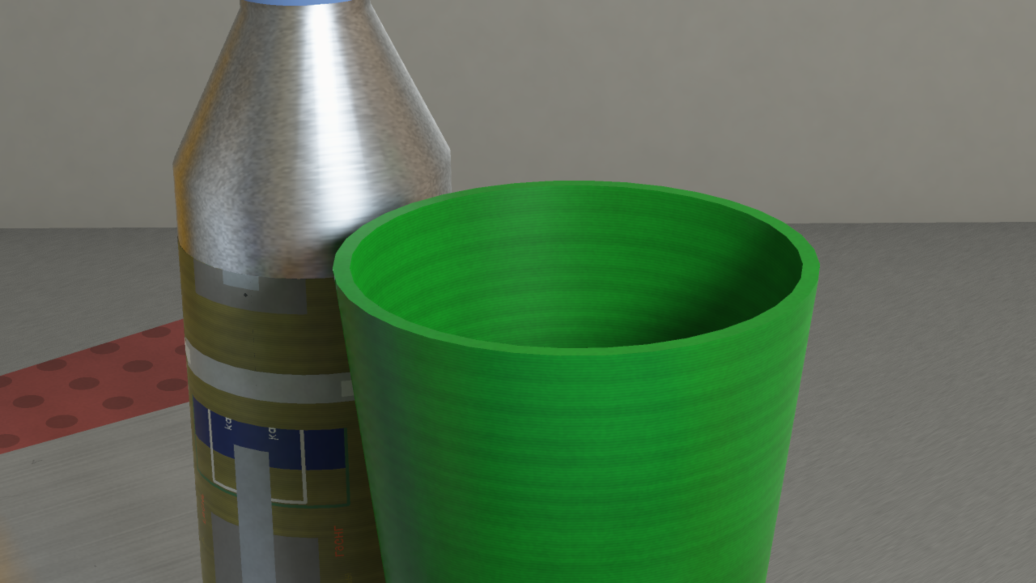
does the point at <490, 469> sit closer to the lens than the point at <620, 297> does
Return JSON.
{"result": true}
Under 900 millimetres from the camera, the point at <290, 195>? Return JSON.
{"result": true}
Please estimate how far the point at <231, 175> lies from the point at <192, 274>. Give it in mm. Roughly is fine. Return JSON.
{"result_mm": 27}
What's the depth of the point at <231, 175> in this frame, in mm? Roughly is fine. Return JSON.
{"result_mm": 413}
